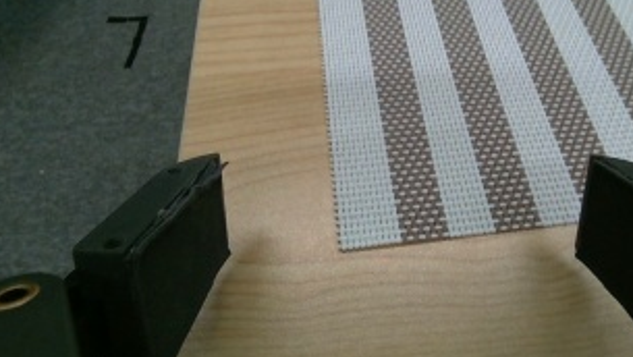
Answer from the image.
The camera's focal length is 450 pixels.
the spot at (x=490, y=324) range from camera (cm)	9.8
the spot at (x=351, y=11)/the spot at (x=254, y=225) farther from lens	spot at (x=351, y=11)
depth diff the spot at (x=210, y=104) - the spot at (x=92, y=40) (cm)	-98.2
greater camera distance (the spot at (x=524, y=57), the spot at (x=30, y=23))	spot at (x=30, y=23)
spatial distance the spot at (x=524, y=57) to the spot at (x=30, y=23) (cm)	133.9
